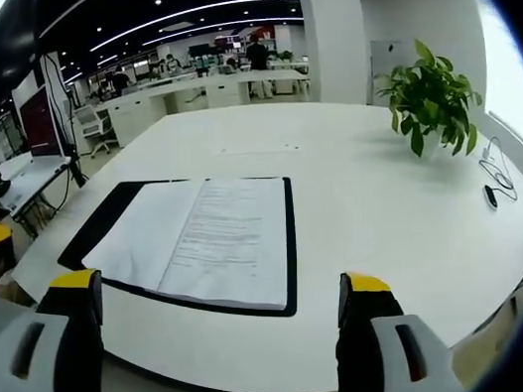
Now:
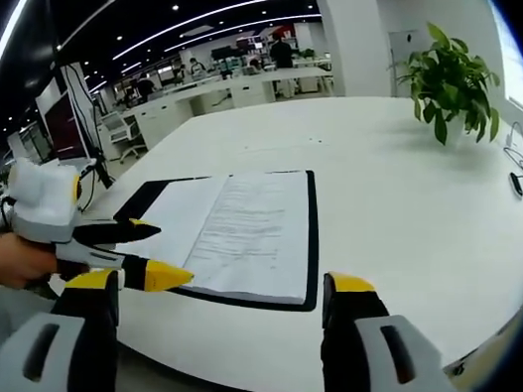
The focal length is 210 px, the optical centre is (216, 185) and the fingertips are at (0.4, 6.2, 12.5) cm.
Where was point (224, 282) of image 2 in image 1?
[207, 289]
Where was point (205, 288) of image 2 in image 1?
[188, 295]
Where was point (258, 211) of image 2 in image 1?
[236, 218]
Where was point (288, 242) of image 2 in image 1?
[266, 250]
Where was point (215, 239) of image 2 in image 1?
[195, 246]
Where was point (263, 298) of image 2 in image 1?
[245, 304]
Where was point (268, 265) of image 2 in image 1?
[249, 273]
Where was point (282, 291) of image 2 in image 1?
[263, 297]
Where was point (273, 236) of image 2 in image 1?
[252, 244]
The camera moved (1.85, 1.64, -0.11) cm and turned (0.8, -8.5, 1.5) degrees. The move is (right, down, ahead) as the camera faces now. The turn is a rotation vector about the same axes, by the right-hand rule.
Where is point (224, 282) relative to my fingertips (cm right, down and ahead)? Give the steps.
Same point in image 1: (207, 289)
Lens distortion: too large to triangulate
Depth ≈ 26.6 cm
Right of the camera ≈ 1.1 cm
Down from the camera ≈ 13.2 cm
From the fingertips = (right, down, depth) − fingertips = (1.1, 13.2, 26.6) − (0.4, 6.2, 12.5) = (0.7, 7.0, 14.1) cm
Between the fingers? no
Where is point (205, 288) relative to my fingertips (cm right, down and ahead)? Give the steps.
Same point in image 1: (188, 295)
Lens distortion: too large to triangulate
Depth ≈ 26.5 cm
Right of the camera ≈ -1.5 cm
Down from the camera ≈ 14.1 cm
From the fingertips = (right, down, depth) − fingertips = (-1.5, 14.1, 26.5) − (0.4, 6.2, 12.5) = (-1.9, 7.9, 14.0) cm
Between the fingers? no
